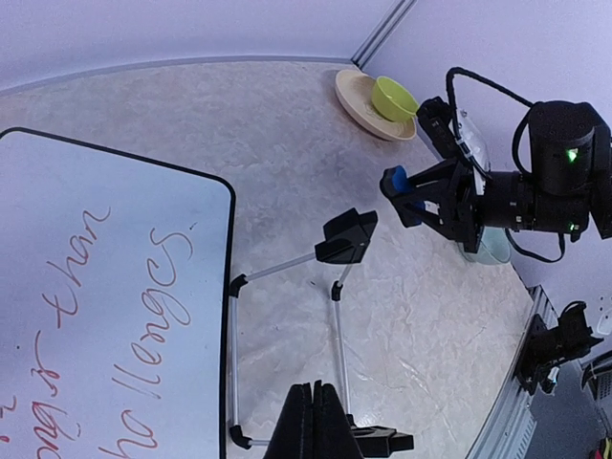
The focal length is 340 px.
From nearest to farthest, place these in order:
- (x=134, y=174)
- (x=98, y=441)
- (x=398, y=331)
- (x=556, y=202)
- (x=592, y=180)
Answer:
(x=98, y=441) < (x=592, y=180) < (x=556, y=202) < (x=134, y=174) < (x=398, y=331)

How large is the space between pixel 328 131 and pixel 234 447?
0.47m

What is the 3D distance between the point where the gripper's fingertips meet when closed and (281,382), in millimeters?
228

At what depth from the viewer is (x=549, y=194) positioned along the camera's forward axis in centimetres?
24.7

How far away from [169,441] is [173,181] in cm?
26.2

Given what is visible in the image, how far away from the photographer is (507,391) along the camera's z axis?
0.44 m

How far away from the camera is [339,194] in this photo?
47.6 cm

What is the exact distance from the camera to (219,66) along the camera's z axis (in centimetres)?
49.8

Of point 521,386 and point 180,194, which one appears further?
point 521,386

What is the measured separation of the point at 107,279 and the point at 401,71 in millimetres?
788

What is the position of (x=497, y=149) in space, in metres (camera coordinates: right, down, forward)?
(0.430, -0.181, 0.665)

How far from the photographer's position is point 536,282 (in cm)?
69.3

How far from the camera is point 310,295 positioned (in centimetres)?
36.7

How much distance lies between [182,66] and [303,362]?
0.45 m

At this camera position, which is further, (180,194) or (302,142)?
(302,142)

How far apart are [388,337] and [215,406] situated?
223 millimetres

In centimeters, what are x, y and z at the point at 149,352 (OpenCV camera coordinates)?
(-13.4, 10.4, 25.4)

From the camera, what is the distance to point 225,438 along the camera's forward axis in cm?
24.6

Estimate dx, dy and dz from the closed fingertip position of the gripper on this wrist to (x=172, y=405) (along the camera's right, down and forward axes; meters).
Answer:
(-0.113, 0.095, 0.145)

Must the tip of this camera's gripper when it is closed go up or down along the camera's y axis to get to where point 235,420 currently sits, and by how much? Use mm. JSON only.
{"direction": "down", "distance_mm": 115}

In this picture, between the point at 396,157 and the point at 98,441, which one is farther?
the point at 396,157

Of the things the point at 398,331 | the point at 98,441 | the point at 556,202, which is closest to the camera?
the point at 98,441

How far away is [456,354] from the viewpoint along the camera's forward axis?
0.43m

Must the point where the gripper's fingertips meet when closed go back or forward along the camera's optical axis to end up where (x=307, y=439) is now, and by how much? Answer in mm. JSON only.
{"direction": "back", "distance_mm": 24}

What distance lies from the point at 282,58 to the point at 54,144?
48.6cm

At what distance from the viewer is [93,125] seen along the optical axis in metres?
0.33

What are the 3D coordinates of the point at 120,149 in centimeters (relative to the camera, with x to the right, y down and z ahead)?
(-21.2, -9.1, 33.6)
